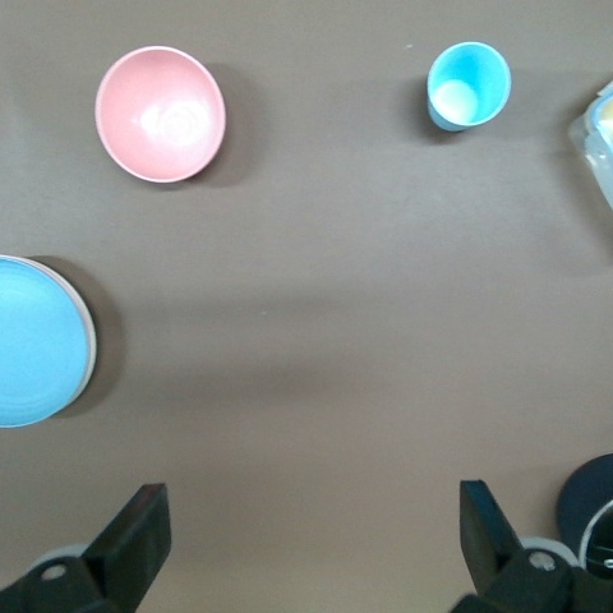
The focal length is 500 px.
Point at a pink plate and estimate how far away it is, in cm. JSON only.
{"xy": [160, 102], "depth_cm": 54.7}
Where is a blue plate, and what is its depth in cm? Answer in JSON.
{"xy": [15, 326], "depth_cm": 58.3}
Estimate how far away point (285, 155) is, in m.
0.56
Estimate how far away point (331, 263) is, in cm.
58.1
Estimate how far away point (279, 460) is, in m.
0.62
